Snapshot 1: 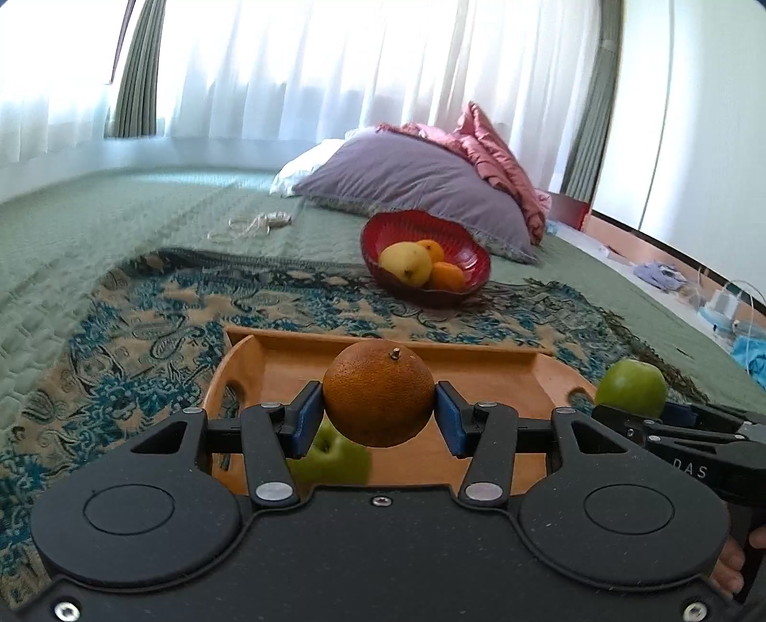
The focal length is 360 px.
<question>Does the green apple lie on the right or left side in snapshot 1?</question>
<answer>right</answer>
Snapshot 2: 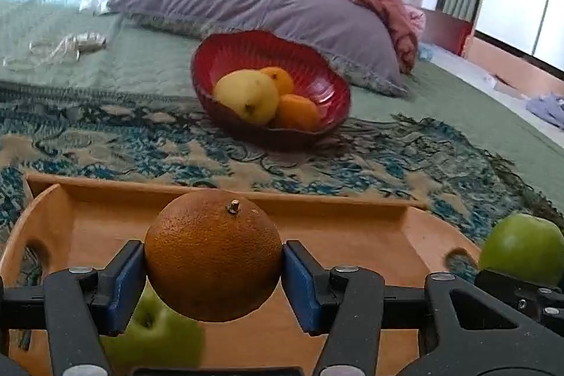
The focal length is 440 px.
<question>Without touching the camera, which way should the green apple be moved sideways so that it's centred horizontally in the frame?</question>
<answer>left</answer>
